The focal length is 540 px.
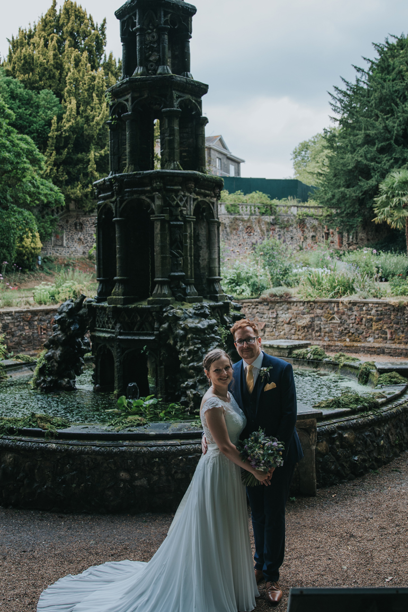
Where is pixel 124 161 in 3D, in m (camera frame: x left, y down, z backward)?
(1.23, -2.23, -8.20)

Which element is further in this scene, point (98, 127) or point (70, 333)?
point (98, 127)

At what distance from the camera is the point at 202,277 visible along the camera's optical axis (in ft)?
26.5

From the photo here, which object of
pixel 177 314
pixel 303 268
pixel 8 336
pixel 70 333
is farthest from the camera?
pixel 303 268

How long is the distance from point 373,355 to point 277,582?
409 inches

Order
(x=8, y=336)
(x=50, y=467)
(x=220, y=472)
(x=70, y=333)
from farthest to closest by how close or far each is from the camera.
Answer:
(x=8, y=336) > (x=70, y=333) > (x=50, y=467) > (x=220, y=472)

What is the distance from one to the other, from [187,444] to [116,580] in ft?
5.06

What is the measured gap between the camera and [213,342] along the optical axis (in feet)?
21.7

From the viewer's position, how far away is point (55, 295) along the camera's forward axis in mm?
16029

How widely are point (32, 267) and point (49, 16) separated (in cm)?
1570

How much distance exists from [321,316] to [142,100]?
29.2ft

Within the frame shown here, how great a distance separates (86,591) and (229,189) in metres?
34.0

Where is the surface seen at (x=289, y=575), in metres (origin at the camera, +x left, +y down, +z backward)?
(-0.59, 1.86, -3.77)

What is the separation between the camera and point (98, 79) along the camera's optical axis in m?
29.4

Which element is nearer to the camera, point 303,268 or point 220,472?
point 220,472

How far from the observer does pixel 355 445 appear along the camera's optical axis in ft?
18.7

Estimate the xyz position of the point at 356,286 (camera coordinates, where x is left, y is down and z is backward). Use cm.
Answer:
(-452, -58, -1599)

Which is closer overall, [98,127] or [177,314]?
[177,314]

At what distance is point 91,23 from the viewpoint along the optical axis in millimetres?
31498

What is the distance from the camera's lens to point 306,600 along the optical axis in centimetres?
169

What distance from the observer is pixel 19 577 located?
151 inches

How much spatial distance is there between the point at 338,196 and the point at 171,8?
19.5 metres

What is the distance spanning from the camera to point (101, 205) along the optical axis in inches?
321
